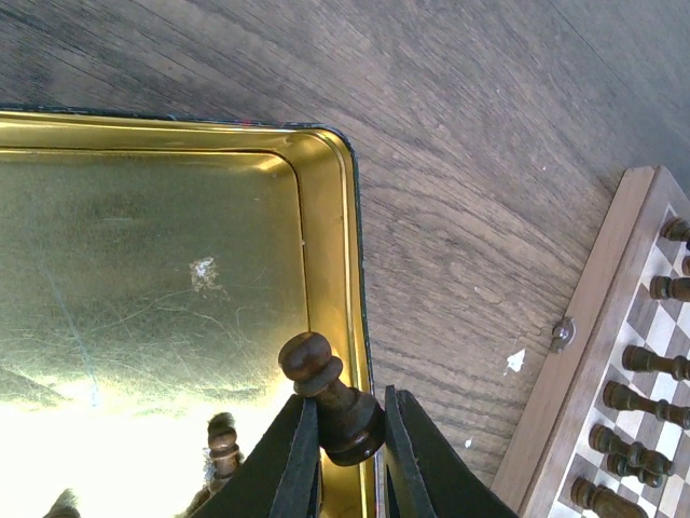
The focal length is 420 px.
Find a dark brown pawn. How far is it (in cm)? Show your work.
Pixel: (350, 414)
Opposite edges: (292, 338), (370, 456)
Size in the image = √((370 − 292)² + (456 − 338)²) = 141 px
Physical size ≈ 3.0 cm
Depth = focal length × physical size ÷ size in the image = 420 × 3.0 ÷ 141 = 8.9 cm
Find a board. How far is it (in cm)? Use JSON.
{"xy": [617, 308], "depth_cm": 27.3}
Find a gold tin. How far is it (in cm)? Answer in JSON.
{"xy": [170, 248], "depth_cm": 16.1}
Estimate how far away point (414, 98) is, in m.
0.22
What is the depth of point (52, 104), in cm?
14.4
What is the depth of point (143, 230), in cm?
15.7
